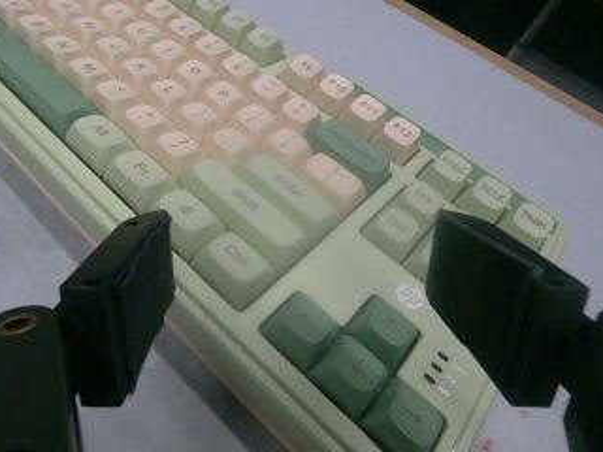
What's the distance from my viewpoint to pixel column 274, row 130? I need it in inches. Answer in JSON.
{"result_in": 6.9}
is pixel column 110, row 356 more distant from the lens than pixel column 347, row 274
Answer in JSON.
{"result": false}
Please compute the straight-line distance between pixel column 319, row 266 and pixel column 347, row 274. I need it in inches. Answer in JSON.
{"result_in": 0.4}
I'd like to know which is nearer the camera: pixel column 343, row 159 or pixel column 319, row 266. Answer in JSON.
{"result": "pixel column 319, row 266"}
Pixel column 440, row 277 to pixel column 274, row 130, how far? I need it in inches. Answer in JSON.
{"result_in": 4.0}
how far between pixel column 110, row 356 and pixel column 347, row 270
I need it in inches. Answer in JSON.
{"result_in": 3.7}
